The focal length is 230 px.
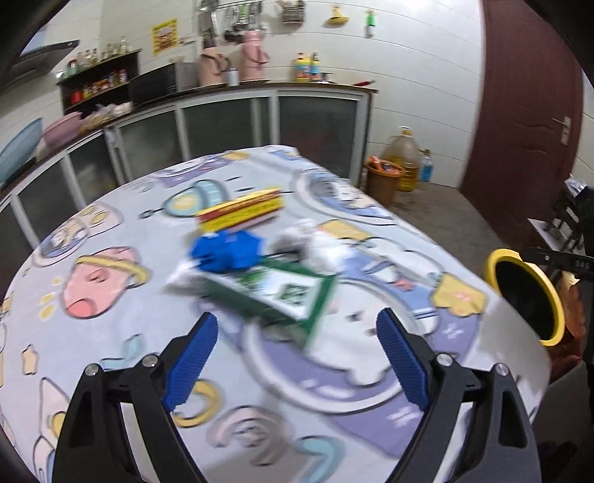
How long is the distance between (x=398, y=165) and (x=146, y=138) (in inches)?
67.28

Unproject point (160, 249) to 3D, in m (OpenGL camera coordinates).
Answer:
(-0.195, 0.005, -0.286)

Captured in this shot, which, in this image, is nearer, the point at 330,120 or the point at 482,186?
the point at 330,120

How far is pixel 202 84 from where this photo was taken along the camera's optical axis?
1182mm

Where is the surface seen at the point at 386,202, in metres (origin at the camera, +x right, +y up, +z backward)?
(0.582, 0.328, -1.388)

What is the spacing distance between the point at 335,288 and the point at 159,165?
156.6 centimetres

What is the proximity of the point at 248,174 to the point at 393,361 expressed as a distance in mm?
459

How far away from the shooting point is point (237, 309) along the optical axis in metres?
0.224

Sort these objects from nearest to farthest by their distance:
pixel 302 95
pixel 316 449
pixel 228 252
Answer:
1. pixel 316 449
2. pixel 228 252
3. pixel 302 95

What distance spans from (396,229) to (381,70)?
5.430ft

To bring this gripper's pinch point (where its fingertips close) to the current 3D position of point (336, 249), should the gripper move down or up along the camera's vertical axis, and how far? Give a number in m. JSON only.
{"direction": "up", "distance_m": 0.039}

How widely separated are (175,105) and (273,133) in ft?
2.081

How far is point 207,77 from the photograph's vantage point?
114.1 centimetres

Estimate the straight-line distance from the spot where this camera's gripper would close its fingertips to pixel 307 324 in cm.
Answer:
7.0

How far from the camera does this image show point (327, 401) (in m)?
0.158

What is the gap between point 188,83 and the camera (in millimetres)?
1153

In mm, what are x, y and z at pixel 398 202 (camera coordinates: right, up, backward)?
(717, 356, -1484)

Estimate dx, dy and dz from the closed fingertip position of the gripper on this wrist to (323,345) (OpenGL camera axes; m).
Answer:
(0.025, -0.051, -0.068)

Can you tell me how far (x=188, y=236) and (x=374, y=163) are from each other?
1280mm

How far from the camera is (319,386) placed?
0.168m

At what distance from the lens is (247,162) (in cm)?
51.0

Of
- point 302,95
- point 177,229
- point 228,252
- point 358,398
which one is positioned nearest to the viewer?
point 358,398

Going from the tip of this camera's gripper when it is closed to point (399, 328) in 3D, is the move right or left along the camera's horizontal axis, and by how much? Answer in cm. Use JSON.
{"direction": "right", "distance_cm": 4.6}

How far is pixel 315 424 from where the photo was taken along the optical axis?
0.142 metres

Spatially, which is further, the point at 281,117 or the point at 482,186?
the point at 482,186

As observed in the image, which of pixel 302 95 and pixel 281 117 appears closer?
pixel 302 95

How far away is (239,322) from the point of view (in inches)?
8.39
